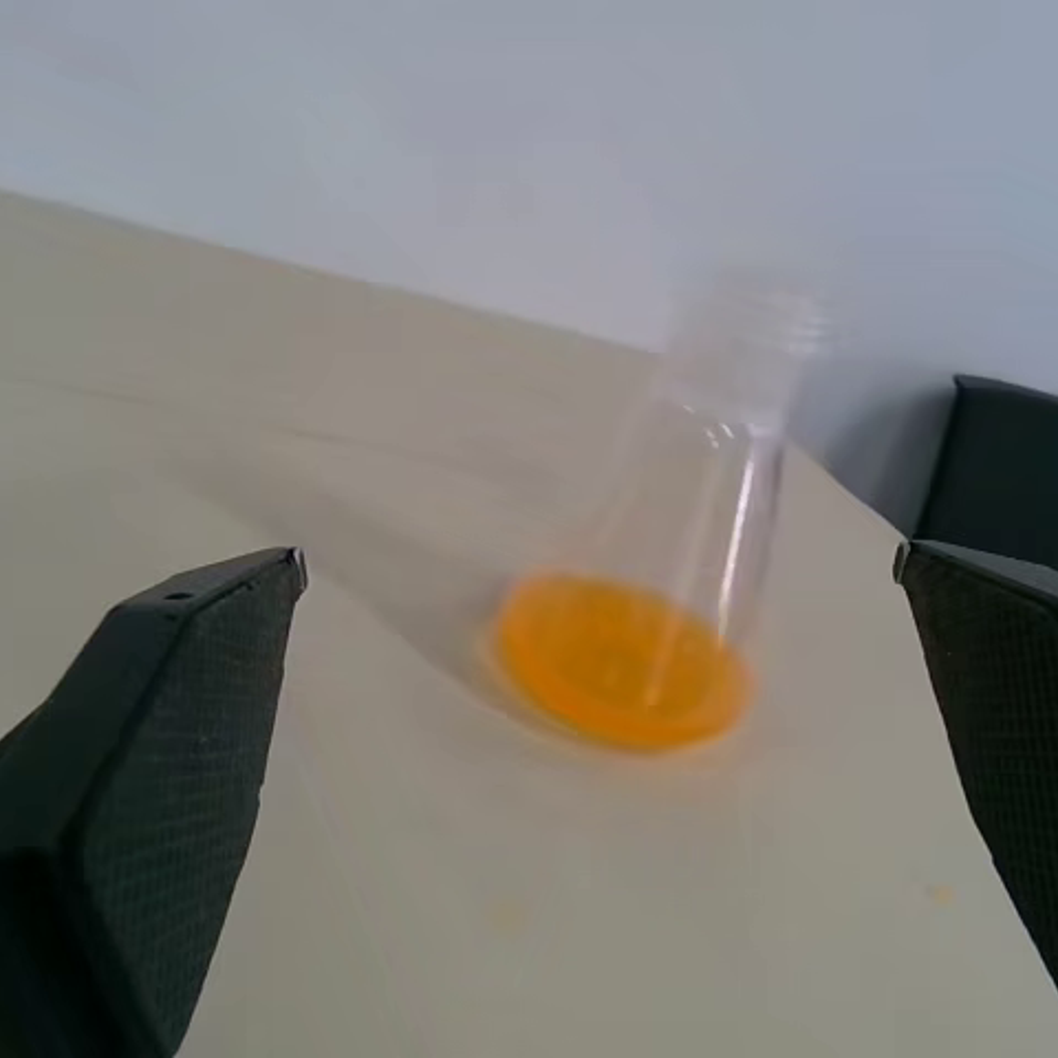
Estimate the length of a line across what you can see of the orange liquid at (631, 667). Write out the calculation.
True span ~ 9.8 cm
Opposite edges: (498, 623), (742, 704)
Span in pixels = sqrt((742 - 498)**2 + (704 - 623)**2) = 257 px
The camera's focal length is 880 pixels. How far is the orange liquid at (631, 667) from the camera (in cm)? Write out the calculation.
Depth = focal length * true span / span in pixels = 880 * 9.8 / 257 = 33.6 cm
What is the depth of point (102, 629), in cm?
7.2
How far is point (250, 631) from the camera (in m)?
0.087
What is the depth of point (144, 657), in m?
0.068
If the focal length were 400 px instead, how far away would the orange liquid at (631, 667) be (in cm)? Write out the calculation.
Depth = focal length * true span / span in pixels = 400 * 9.8 / 257 = 15.3 cm
